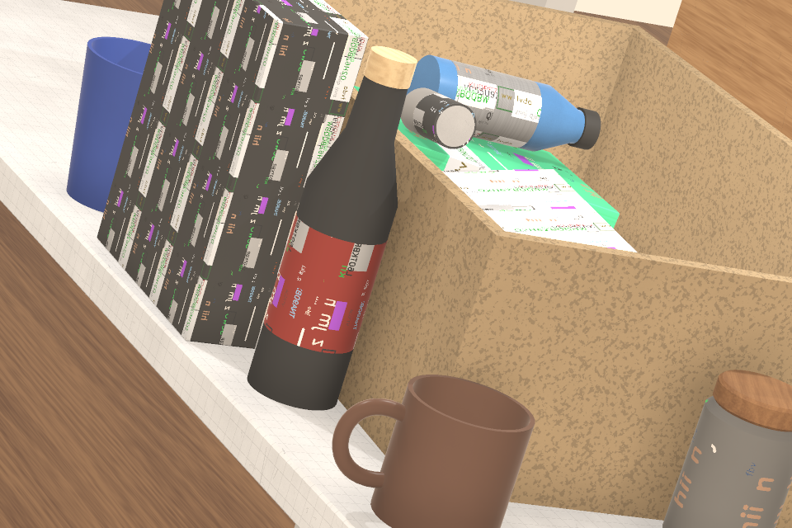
[request] What is the depth separation between the mug near (441,454) and the battery near (438,118), the farther of the two?
A) 157 centimetres
B) 39 centimetres
C) 20 centimetres
D) 78 centimetres
[reply] B
[request] How far from the camera would you say the spot at (594,184) is?
A) 263 centimetres
B) 380 centimetres
C) 182 centimetres
[reply] A
[request] 200 centimetres: is the bottle near (510,106) farther than that from the camera?
A) Yes
B) No
[reply] A
[request] For my depth test, please say which of the spot at (497,212) and the spot at (634,106) is the farther object.
A) the spot at (497,212)
B) the spot at (634,106)
[reply] B
[request] What's the camera depth reading for the spot at (481,522)?
A) 191 centimetres
B) 114 centimetres
[reply] A
[request] Please compare the spot at (694,108) and the spot at (760,364) and say which is nearer to the camera.
A) the spot at (694,108)
B) the spot at (760,364)
[reply] B
[request] If I'm looking through this camera, how far away is the spot at (601,350)?
A) 103 centimetres
B) 199 centimetres
C) 387 centimetres
[reply] B
